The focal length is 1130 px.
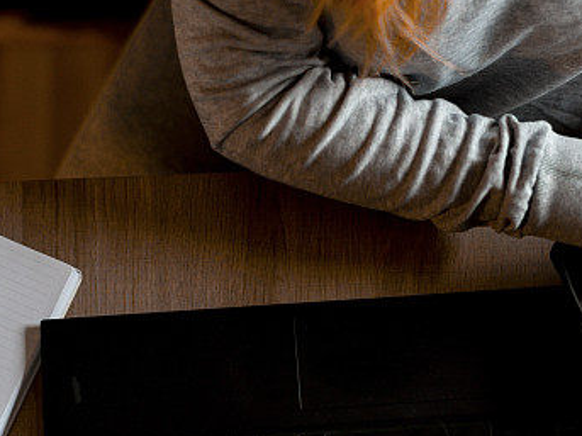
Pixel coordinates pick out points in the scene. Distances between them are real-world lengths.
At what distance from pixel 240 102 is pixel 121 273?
0.15 metres

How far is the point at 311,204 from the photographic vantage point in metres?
0.80

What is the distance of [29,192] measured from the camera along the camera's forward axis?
0.81 meters

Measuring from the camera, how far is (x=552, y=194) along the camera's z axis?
2.43ft

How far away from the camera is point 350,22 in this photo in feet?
2.20

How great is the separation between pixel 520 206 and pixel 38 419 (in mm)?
351

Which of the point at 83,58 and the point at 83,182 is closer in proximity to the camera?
the point at 83,182

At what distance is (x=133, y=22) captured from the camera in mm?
1452

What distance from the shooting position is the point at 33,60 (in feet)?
4.86

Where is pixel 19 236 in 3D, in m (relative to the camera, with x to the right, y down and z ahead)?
(-0.19, 0.01, 0.80)

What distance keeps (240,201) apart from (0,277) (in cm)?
17

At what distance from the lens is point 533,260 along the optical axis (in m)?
0.79

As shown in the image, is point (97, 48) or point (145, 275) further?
point (97, 48)

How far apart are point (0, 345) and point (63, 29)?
2.54 ft

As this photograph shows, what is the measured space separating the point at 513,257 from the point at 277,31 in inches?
9.0

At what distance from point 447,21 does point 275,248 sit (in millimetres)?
196

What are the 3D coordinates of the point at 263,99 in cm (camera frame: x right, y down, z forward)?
(-2, -8, 74)

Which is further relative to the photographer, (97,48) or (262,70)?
(97,48)

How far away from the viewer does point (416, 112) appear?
2.48 feet

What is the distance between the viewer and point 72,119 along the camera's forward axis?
1473 mm

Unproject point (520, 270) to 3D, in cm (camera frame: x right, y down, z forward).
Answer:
(16, 4, 78)
